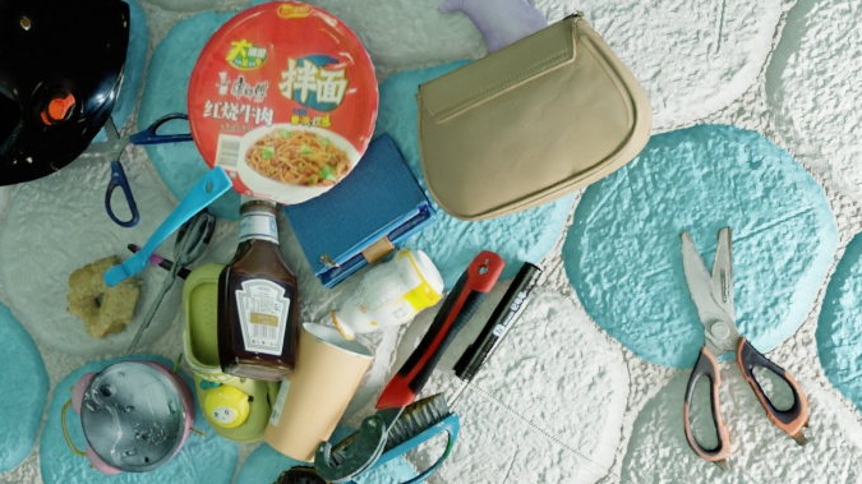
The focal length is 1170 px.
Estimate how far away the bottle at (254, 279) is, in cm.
114.8
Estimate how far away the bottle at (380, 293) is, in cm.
113.6
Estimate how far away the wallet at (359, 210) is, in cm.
114.4
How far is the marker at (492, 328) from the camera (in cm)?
112.8
